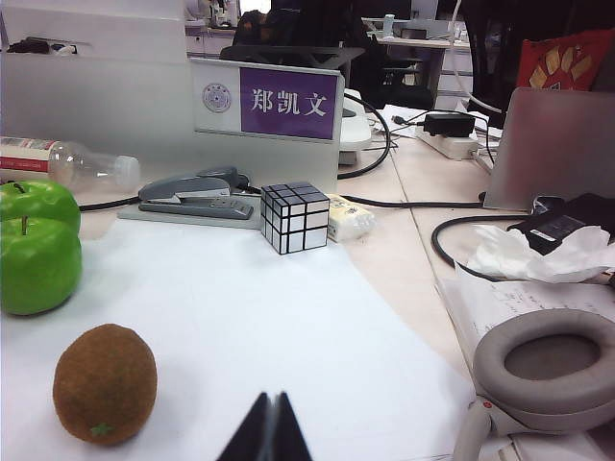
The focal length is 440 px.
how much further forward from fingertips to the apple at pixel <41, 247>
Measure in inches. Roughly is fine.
Close to 8 in.
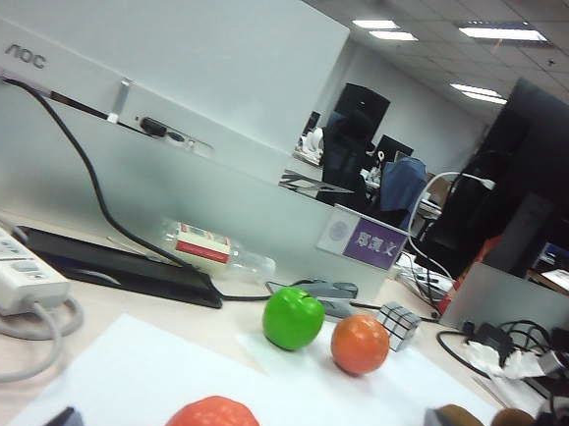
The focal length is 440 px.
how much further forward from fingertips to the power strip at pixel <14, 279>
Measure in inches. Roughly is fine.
Close to 10 in.
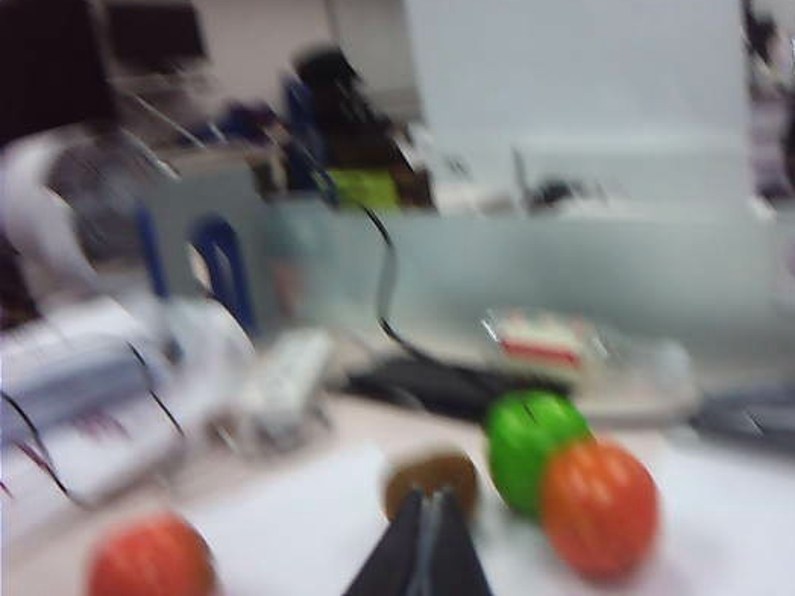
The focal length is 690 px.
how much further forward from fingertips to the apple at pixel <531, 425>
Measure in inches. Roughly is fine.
Close to 11 in.
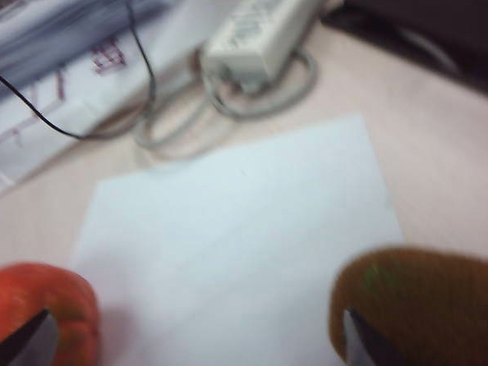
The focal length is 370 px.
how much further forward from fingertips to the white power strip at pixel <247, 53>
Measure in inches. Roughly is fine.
Close to 9 in.
